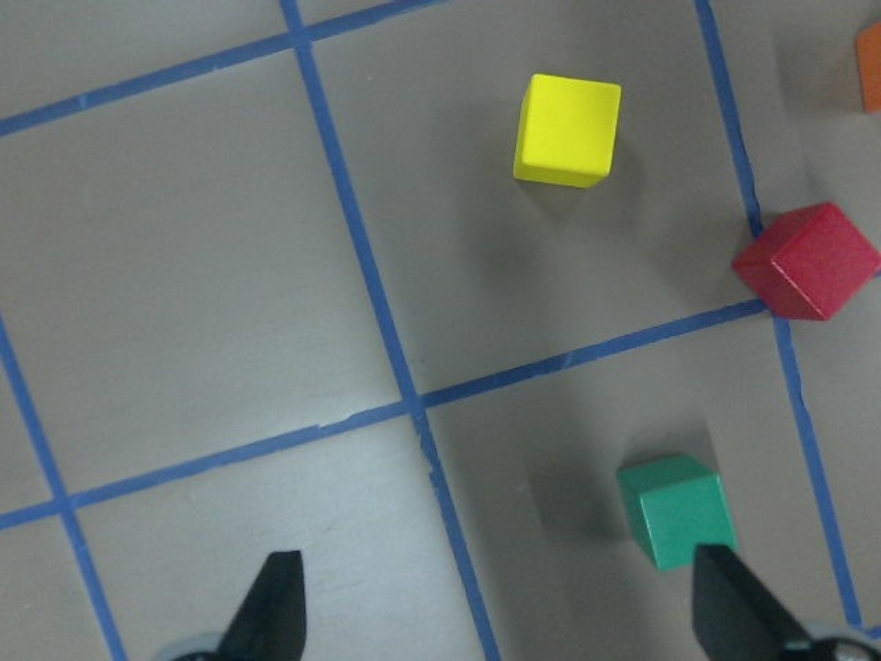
1. Determine if the end effector, advanced 40 cm along its pointing direction, would still be short of the red block @ <805, 267>. (yes/no)
No.
2. I need to point straight at the red block @ <805, 267>. How much left/right, how much up/down in cm? Number only. Count right and up as positive.
(18.8, 7.1)
